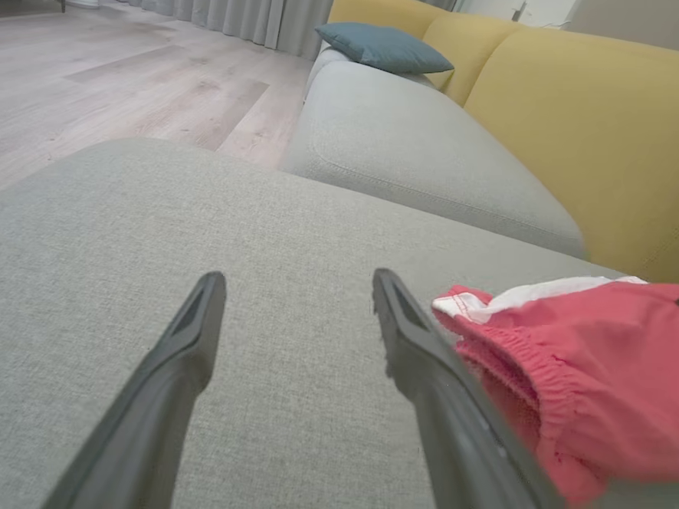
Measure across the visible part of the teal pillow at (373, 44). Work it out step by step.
Real size ≈ 65.2 cm
Edge pixels: (317, 27), (452, 68)
Size in pixels = √((452 − 317)² + (68 − 27)²) = 141 px
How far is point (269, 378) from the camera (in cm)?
21.1
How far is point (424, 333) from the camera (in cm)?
8.1
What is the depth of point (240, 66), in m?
2.509
